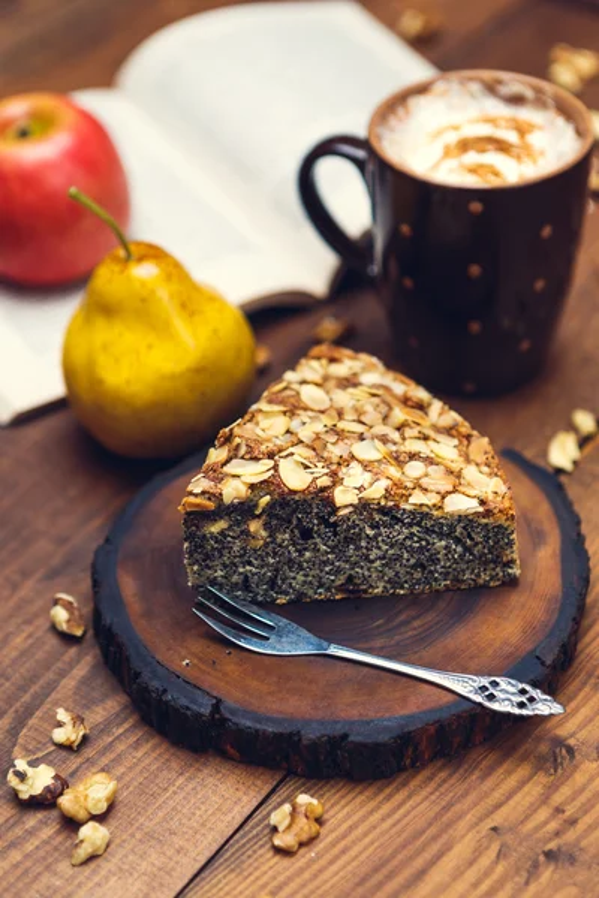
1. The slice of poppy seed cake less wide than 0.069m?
No
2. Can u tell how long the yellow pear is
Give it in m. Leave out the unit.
0.110
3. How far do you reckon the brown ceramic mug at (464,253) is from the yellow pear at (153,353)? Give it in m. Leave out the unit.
0.128
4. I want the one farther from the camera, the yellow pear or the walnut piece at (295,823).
yellow pear
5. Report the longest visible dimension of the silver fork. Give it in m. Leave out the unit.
0.135
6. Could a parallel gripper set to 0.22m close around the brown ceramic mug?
Yes
